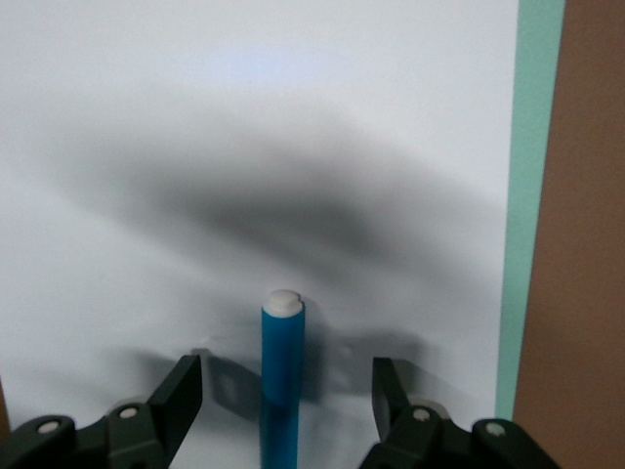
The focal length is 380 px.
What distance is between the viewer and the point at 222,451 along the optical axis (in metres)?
0.167

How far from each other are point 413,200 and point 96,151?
12.0 cm

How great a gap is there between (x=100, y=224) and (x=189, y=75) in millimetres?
66

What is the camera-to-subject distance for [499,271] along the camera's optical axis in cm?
14.9

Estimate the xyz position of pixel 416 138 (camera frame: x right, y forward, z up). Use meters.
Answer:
(0.037, 0.138, 0.036)

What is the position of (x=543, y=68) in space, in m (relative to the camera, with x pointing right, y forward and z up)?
(0.081, 0.133, 0.060)

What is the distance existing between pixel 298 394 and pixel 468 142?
0.117m

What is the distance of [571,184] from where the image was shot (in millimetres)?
143

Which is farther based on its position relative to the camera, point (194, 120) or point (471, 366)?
point (471, 366)

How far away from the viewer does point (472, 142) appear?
0.454 feet

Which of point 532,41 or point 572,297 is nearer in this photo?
point 532,41

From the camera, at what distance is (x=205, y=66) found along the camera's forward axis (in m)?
0.133

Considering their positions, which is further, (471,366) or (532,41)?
(471,366)

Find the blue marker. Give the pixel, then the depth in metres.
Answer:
(280,381), 0.145 metres

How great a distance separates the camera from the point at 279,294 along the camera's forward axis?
5.85 inches

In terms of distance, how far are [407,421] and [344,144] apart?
0.094 meters

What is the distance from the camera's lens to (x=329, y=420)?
0.163 m

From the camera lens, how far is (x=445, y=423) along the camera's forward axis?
0.112 m
